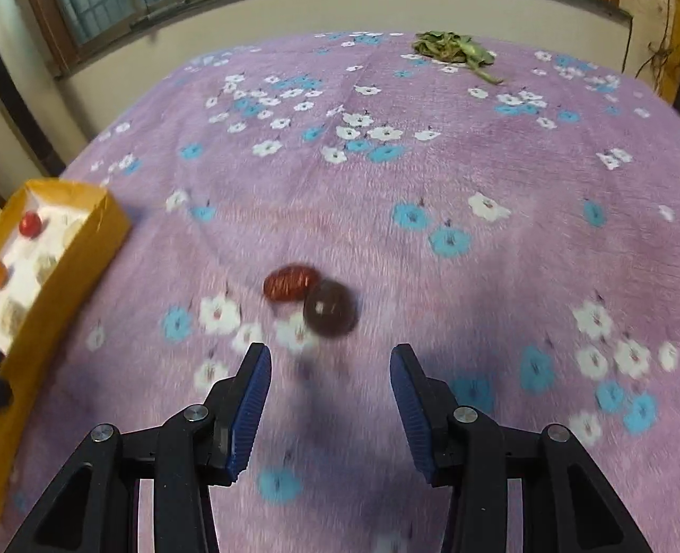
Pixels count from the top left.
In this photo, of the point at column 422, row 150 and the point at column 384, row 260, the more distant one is the point at column 422, row 150.
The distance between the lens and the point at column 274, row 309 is 0.166 meters.
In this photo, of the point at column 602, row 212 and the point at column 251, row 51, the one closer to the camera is the point at column 602, row 212.
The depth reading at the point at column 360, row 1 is 0.794 meters.
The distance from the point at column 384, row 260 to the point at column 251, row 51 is 0.461 meters.
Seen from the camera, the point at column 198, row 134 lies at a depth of 0.294 meters.
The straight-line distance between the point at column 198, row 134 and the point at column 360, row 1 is 0.935 meters.
